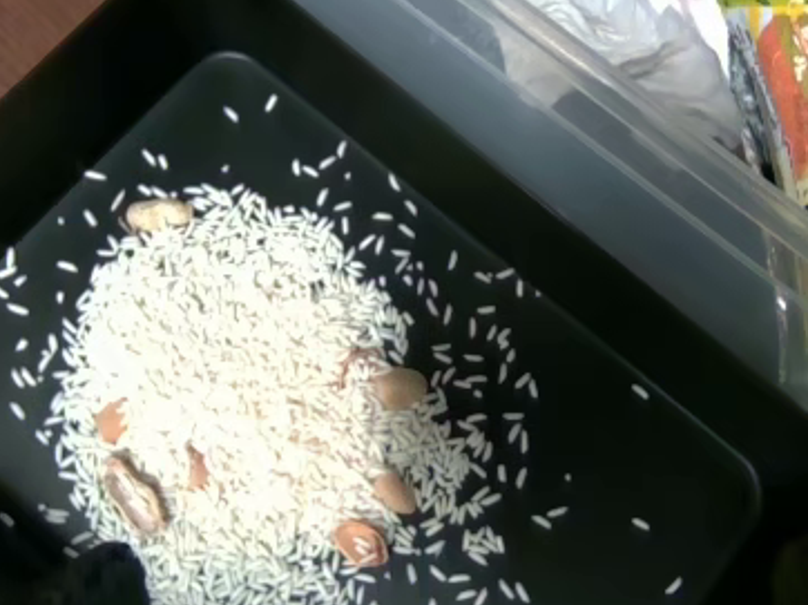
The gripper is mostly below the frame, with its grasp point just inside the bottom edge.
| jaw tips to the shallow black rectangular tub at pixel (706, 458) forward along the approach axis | 12.9 centimetres |
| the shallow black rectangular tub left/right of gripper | right |
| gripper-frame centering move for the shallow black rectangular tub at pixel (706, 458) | right: 8.5 centimetres, down: 7.7 centimetres |
